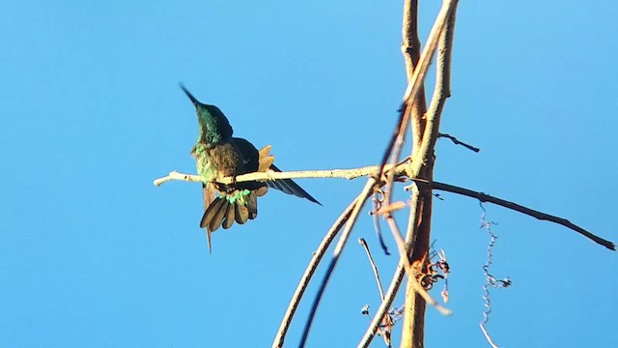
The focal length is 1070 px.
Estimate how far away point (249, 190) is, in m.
0.585
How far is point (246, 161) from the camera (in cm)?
62.6
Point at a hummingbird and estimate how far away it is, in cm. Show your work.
Position in the image: (230, 163)
Edge pixels: (182, 84), (253, 217)
Apparent size = sqrt((253 - 182)^2 + (217 - 84)^2) = 151 px
Real size: about 8.7 cm
Distance = focal length * real size / apparent size = 1070 * 8.7 / 151 = 61.6 cm
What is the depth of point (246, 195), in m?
0.583
